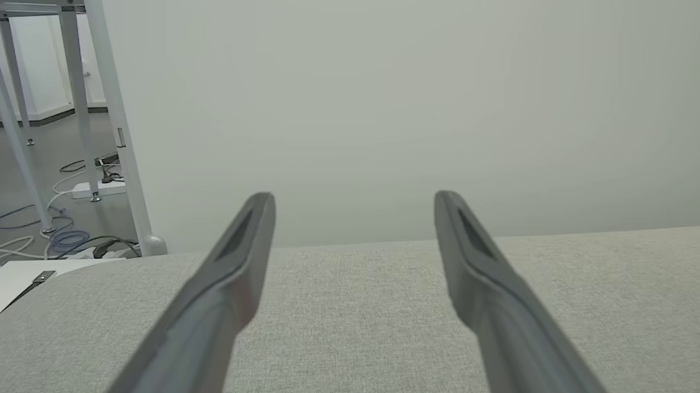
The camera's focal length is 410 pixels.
1. Of the spot at [7, 162] and the pale wall seen at [472, 57], which lies nearer to the camera?
The pale wall seen at [472, 57].
2. Q: distance between the spot at [200, 292] and the pale wall seen at [472, 57]?
Approx. 25.4 inches.
3. Please give distance of the spot at [283, 283] from the spot at [650, 171].
Approx. 26.4 inches.
4. how far away is the spot at [283, 283] from the camera in this shot
Approx. 17.1 inches.
5. is the spot at [404, 136] nearer to camera compared to the spot at [200, 292]
(yes/no)
No.
6. Can you tell how far the spot at [516, 221] is from the camera?
Approx. 29.8 inches.
